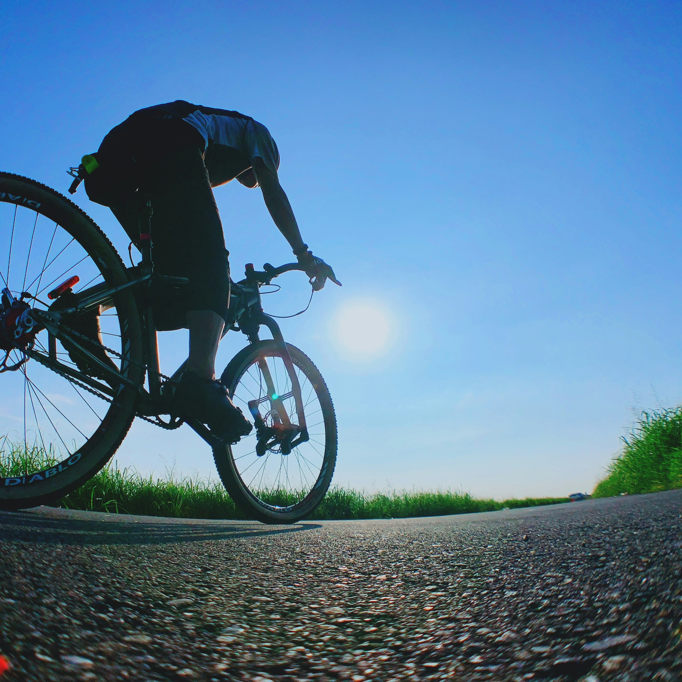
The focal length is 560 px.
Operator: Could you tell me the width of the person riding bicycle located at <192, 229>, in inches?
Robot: 20.0 in
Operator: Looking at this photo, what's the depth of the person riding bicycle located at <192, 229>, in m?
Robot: 1.691 m
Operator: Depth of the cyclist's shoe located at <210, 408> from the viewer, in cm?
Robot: 164.7 cm
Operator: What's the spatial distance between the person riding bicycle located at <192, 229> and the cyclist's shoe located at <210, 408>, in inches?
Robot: 21.5 in
